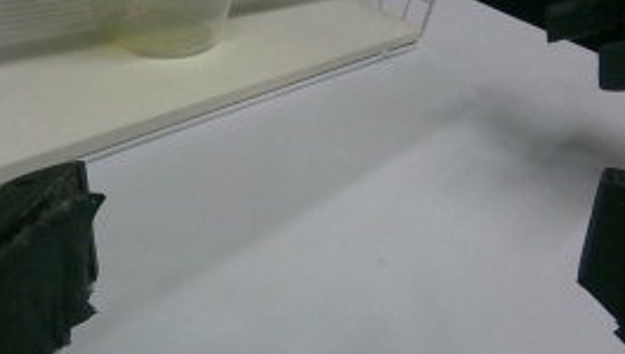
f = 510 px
camera depth of the point at [284, 112] = 31cm
the point at [609, 197] / the flat cream board at [83, 109] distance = 23cm
the point at [501, 199] depth estimate = 29cm
depth at the point at [274, 296] = 20cm
the flat cream board at [83, 109] depth value = 24cm
